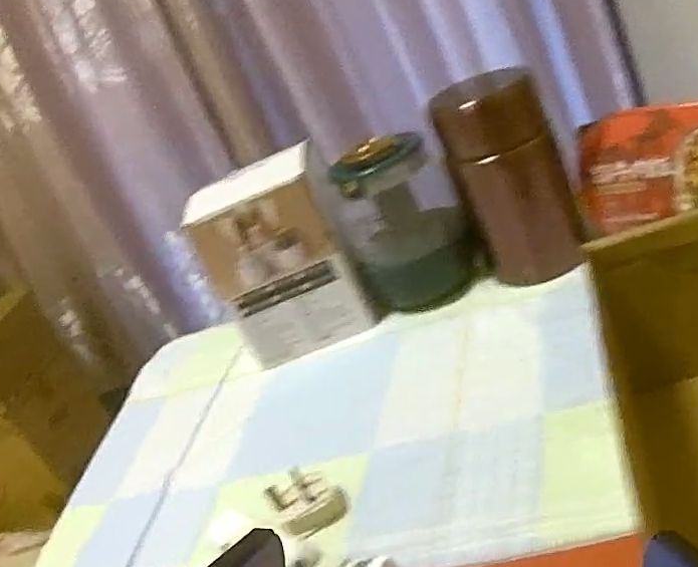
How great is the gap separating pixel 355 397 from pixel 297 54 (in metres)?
1.10

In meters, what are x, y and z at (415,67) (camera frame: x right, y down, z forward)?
(0.132, -0.466, 1.575)

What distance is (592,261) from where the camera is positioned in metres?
0.47

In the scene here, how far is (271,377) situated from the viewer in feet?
2.61

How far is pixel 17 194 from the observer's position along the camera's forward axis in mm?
1896

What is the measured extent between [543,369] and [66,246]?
1.64m

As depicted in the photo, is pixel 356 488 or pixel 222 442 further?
pixel 222 442

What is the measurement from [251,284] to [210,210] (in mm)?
87

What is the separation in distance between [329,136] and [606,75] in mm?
621

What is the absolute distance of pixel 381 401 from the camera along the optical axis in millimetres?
672

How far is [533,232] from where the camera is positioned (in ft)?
2.33

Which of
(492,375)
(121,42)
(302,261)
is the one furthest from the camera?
(121,42)

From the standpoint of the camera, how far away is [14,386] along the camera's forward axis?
1.32 metres

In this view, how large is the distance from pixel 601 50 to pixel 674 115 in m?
0.94

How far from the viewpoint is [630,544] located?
0.41m

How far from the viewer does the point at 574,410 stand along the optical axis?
1.789ft

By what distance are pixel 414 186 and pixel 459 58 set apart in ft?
2.99

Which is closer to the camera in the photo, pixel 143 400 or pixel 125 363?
pixel 143 400

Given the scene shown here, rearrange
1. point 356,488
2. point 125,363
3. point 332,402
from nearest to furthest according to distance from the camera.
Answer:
point 356,488 → point 332,402 → point 125,363

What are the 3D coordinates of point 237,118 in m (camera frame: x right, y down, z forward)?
(-0.251, -0.365, 1.636)

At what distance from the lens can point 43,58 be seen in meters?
1.71

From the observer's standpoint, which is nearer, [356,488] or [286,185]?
[356,488]

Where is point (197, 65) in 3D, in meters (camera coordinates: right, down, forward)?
(-0.343, -0.483, 1.604)
